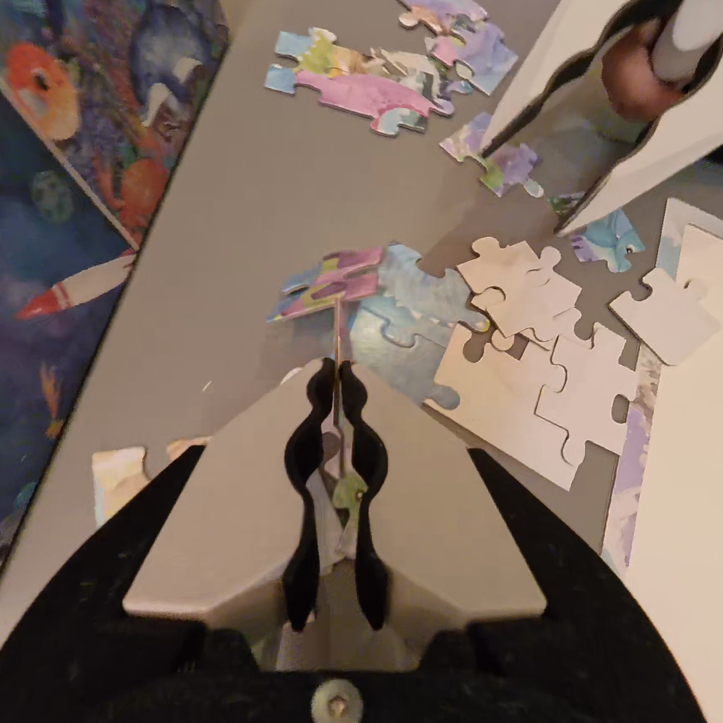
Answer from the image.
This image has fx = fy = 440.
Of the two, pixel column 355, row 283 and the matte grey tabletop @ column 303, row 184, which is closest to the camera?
pixel column 355, row 283
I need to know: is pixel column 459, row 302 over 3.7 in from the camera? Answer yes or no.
Yes
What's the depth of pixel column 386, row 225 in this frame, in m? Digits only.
0.239
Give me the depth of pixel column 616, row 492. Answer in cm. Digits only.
20.3
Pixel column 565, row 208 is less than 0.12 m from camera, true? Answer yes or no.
No
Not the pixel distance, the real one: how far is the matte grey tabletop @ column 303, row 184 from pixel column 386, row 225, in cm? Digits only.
4.8
